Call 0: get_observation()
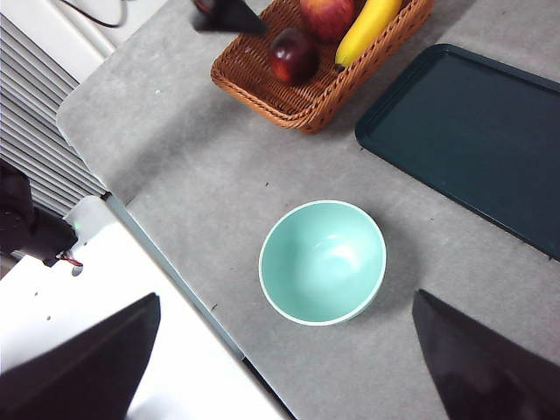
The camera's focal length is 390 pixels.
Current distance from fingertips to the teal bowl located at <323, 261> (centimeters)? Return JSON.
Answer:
{"result_cm": 28.9}
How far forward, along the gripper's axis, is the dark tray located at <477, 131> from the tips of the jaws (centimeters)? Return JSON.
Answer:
{"result_cm": 31.1}
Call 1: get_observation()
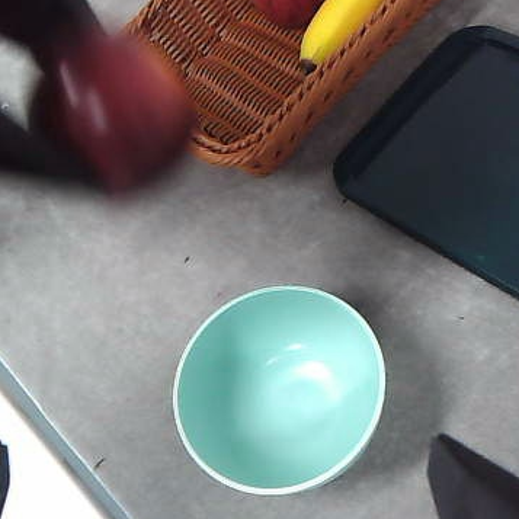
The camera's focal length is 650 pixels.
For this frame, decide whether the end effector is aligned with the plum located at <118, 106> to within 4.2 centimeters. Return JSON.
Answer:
{"result": false}
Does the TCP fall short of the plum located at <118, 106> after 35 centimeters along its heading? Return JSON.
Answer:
{"result": false}
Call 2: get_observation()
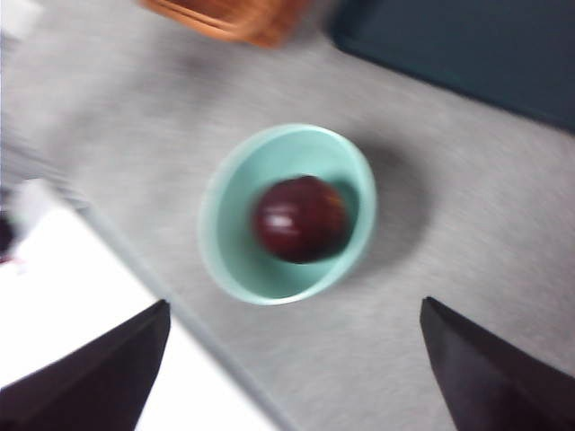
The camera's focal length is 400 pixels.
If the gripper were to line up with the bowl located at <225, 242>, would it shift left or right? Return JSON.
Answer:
{"result": "left"}
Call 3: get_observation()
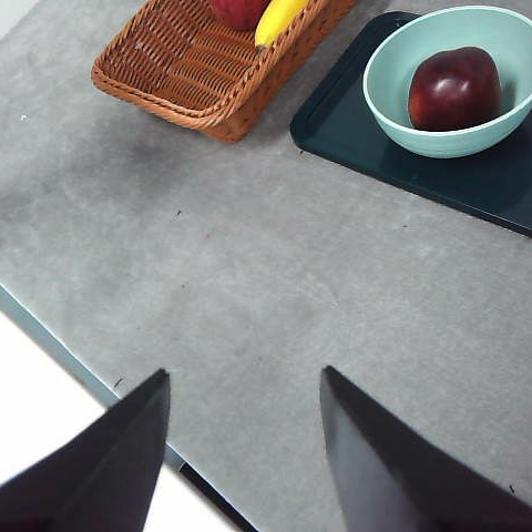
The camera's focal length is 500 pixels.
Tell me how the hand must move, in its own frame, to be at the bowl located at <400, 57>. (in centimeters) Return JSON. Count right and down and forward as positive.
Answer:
{"right_cm": 12.2, "down_cm": -8.1, "forward_cm": 31.7}
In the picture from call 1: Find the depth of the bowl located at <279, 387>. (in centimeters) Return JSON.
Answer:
{"result_cm": 40.8}
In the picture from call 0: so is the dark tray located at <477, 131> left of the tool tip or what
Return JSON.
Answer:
{"result": false}
